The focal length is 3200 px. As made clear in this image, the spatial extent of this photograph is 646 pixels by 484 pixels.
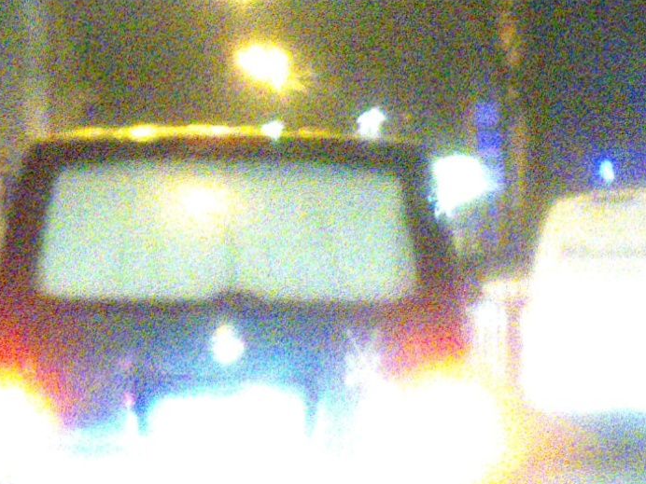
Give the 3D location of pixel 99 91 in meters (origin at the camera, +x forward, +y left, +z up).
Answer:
(11.03, 0.77, 0.52)

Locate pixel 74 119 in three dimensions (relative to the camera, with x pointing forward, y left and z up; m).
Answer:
(11.07, 0.86, 0.42)

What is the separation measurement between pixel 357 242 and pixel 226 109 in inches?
25.4

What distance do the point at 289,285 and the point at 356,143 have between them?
540 millimetres

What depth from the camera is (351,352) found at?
1094 centimetres

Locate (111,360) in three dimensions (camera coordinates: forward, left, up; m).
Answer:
(10.96, 0.72, -0.40)

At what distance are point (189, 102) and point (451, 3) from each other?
41.6 metres

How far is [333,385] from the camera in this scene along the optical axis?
36.0ft

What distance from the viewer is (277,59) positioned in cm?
1097

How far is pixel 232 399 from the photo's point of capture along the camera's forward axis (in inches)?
432

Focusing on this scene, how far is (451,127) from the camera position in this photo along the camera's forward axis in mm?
11096

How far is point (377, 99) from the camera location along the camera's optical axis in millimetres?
10924

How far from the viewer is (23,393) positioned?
1113cm

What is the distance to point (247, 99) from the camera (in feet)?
36.4

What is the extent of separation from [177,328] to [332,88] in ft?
3.19

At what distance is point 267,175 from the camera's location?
36.4 ft

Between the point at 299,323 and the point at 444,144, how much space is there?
795 millimetres

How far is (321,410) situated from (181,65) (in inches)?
50.2
